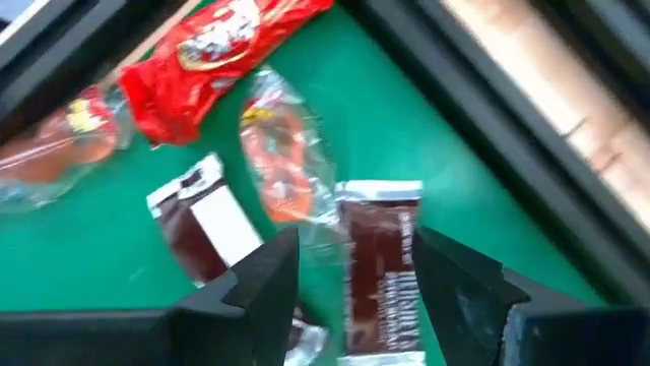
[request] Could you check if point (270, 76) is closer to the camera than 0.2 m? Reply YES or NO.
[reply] YES
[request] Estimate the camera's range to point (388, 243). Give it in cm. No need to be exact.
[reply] Roughly 13 cm from the viewpoint.
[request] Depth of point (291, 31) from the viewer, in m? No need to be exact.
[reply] 0.12 m, roughly.
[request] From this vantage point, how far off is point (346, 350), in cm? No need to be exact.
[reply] It's 13 cm away.
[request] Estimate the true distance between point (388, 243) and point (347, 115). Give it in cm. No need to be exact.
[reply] Straight line: 5 cm.
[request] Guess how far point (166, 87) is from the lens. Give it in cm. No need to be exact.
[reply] About 11 cm.
